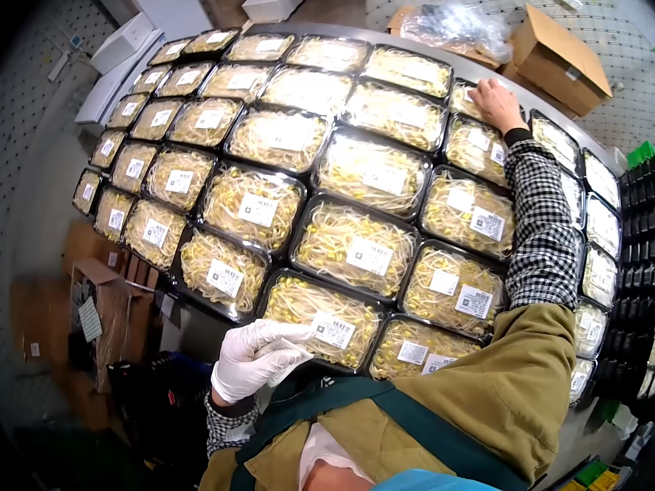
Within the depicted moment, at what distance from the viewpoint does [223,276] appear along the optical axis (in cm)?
37.5

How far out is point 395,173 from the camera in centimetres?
38.0

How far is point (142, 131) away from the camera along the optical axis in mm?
464

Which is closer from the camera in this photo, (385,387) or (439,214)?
(385,387)

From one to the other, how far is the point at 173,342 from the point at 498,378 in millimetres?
1969

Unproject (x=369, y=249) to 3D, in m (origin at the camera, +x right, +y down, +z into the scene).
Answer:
(0.061, 0.005, 0.368)

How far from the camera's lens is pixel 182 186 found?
40.3 centimetres

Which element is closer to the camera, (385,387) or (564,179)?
(385,387)

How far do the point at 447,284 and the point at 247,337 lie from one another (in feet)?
0.92

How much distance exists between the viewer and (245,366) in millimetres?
229

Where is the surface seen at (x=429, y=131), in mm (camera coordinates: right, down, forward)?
(174, -199, 382)

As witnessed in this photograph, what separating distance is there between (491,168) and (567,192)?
213mm

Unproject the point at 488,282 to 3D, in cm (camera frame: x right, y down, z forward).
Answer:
(25.1, 5.8, 33.8)

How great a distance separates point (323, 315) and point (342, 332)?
37 mm

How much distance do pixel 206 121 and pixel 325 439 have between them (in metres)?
0.55

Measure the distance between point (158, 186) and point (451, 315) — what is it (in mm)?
578

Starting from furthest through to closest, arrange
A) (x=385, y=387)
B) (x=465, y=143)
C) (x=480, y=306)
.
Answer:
1. (x=465, y=143)
2. (x=480, y=306)
3. (x=385, y=387)

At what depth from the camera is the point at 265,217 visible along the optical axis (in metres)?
0.38

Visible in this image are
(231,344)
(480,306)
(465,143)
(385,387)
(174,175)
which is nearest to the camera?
(231,344)

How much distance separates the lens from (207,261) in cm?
38.2

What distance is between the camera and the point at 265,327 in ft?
0.77

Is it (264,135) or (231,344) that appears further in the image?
(264,135)

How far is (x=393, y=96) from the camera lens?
0.39 m
